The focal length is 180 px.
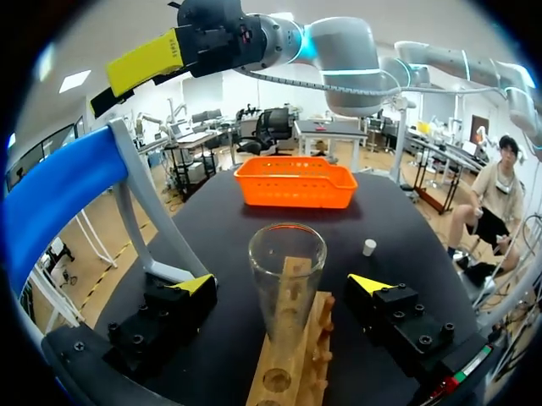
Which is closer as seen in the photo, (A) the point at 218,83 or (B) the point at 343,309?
(B) the point at 343,309

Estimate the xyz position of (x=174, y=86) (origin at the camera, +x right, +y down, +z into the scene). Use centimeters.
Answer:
(-347.3, -410.6, 405.1)

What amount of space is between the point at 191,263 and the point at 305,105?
5.181m

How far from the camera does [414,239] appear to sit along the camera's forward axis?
31.8 centimetres

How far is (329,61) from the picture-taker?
182mm

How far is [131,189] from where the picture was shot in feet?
0.502

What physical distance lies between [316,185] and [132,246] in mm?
1949

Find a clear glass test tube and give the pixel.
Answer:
[286,271]

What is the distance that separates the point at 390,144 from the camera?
12.708 feet

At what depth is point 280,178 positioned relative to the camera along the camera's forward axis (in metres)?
0.394

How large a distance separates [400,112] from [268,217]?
2367 mm

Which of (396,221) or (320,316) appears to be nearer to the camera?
(320,316)

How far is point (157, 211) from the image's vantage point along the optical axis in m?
0.176

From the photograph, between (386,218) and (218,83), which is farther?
(218,83)

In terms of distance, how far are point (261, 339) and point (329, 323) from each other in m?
0.104

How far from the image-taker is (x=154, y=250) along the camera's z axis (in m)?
0.323

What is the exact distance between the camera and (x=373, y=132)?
11.968ft

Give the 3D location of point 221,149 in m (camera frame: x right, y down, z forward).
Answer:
(-1.482, -1.582, 4.200)
